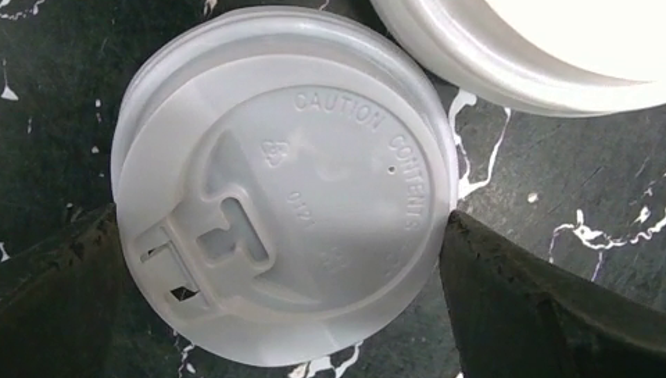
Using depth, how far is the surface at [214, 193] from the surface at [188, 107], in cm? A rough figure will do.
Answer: 2
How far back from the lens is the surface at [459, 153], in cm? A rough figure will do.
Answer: 16
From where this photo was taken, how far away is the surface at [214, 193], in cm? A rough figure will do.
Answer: 14
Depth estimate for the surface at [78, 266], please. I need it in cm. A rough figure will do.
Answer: 11
